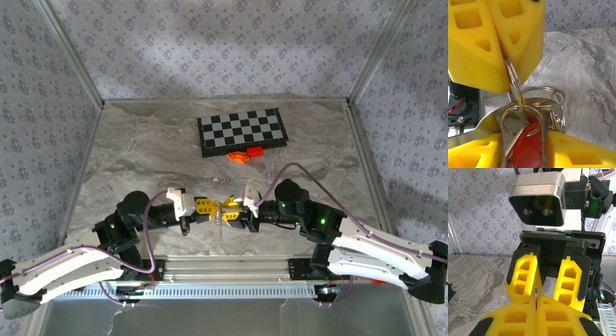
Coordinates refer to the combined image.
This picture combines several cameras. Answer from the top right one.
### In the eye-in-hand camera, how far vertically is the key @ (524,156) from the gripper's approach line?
Down by 0.4 cm

